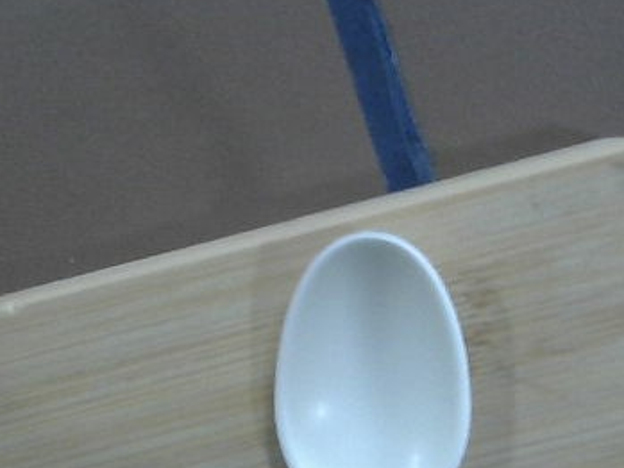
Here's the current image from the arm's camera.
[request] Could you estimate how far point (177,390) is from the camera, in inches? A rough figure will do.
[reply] 6 inches.
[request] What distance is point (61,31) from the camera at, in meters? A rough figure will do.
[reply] 0.16 meters.
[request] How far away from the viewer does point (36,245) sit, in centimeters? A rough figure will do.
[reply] 17 centimeters.
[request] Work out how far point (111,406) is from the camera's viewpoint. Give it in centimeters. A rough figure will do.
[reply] 15 centimeters.
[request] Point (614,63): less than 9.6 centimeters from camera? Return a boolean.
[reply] False
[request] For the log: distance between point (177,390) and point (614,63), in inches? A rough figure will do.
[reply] 4 inches.
